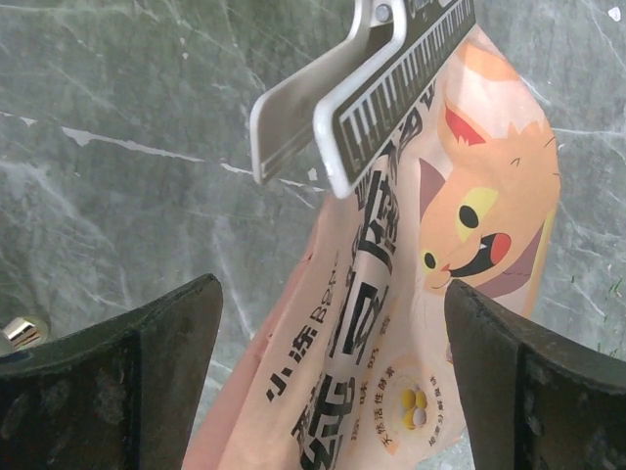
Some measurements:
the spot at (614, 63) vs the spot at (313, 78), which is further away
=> The spot at (614, 63)
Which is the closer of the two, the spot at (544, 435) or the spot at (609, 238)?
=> The spot at (544, 435)
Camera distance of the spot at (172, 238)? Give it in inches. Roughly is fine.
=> About 12 inches
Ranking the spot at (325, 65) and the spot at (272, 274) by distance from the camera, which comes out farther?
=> The spot at (272, 274)
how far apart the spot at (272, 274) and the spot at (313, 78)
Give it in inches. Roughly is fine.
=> About 8 inches
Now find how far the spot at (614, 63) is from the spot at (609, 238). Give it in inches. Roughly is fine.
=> About 5 inches
